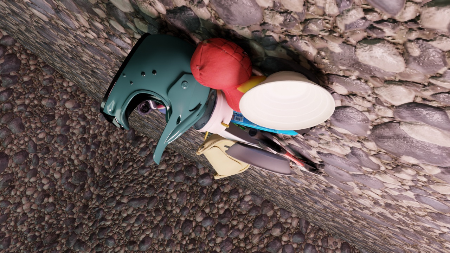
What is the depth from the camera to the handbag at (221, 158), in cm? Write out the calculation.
Edges: (210, 136), (237, 174)
Real size parallel to the image plane ~ 20.2 cm
Size in pixels = sqrt((237 - 210)**2 + (174 - 136)**2) = 47 px
Focal length ~ 320 px
Depth = focal length * real size / size in pixels = 320 * 20.2 / 47 = 137.5 cm
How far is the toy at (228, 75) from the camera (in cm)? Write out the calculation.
Edges: (197, 45), (251, 88)
Real size parallel to the image plane ~ 14.5 cm
Size in pixels = sqrt((251 - 197)**2 + (88 - 45)**2) = 69 px
Depth = focal length * real size / size in pixels = 320 * 14.5 / 69 = 67.2 cm
